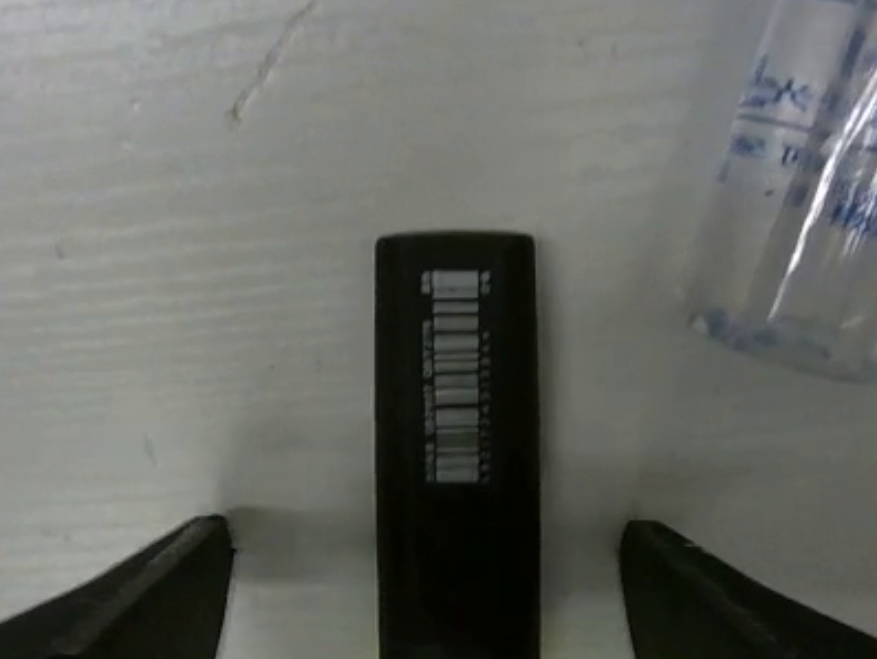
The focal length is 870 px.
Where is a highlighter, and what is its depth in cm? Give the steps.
Pixel: (457, 294)
Opposite edges: (377, 535), (538, 535)
Size in the image = 538 − 377 = 161 px
Physical size ≈ 2.5 cm
Depth = focal length × physical size ÷ size in the image = 870 × 2.5 ÷ 161 = 13.5 cm
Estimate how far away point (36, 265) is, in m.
0.139
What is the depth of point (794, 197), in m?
0.110
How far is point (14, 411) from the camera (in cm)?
14.7
